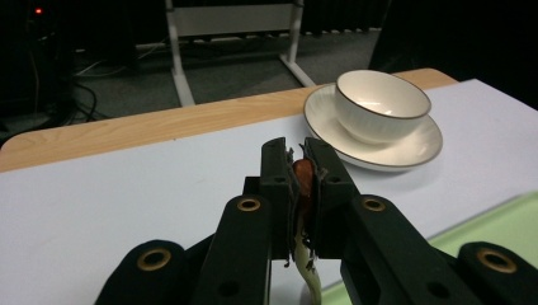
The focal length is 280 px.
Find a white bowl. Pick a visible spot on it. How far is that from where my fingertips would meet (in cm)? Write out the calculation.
Where the fingertips would meet: at (294, 168), depth ≈ 11.2 cm
White bowl: at (383, 106), depth ≈ 38.0 cm
Ahead = object depth − fingertip depth = 38.0 − 11.2 = 26.8 cm
Right of the fingertips ≈ 15.0 cm
Down from the fingertips ≈ -7.0 cm
Total distance = √(ahead² + right² + down²) = √(26.8² + 15.0² + (-7.0)²) = 31.5 cm
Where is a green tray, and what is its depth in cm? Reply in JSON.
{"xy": [505, 226], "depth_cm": 28.9}
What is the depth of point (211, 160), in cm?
32.8
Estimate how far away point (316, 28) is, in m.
2.261
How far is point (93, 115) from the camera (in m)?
1.342
